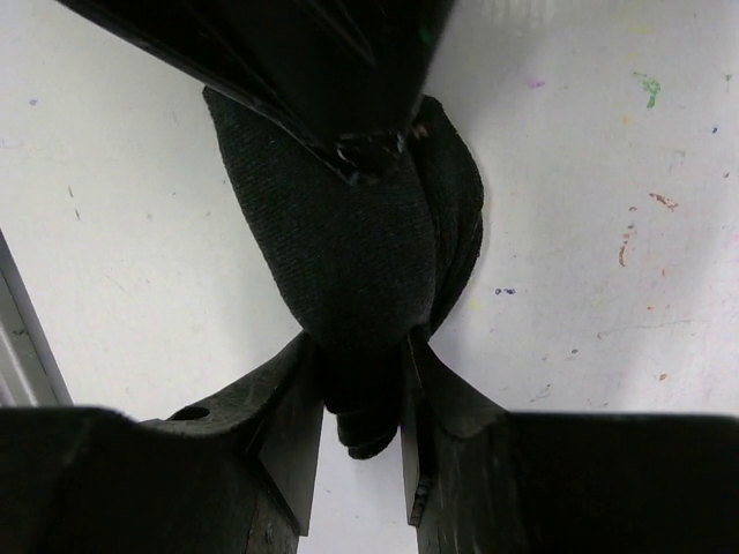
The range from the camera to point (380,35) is 75 mm.
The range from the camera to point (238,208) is 148 mm.
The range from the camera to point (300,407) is 95 mm.
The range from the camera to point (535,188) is 134 mm.
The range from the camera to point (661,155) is 126 mm.
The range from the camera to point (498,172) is 133 mm.
